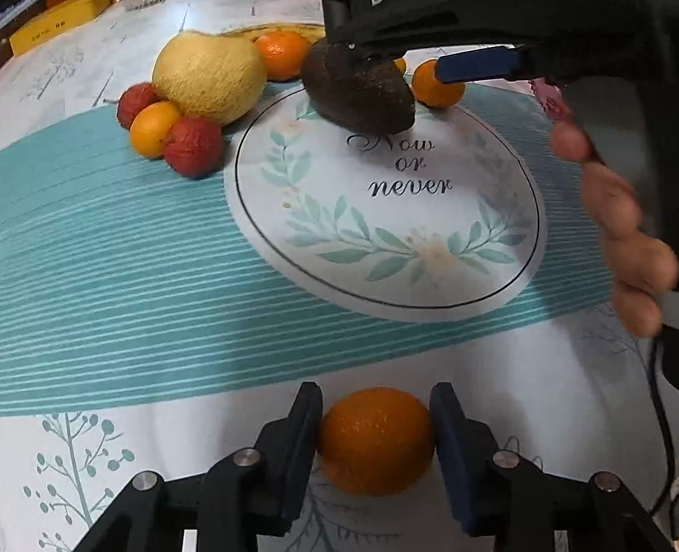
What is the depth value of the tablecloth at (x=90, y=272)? About 14.2 cm from the camera.
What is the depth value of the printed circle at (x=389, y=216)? About 17.7 cm from the camera.
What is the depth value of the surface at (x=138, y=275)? About 14.5 cm from the camera.
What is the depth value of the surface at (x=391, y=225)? About 17.5 cm from the camera.
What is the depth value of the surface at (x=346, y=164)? About 19.3 cm from the camera.
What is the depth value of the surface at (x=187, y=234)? About 15.9 cm from the camera.
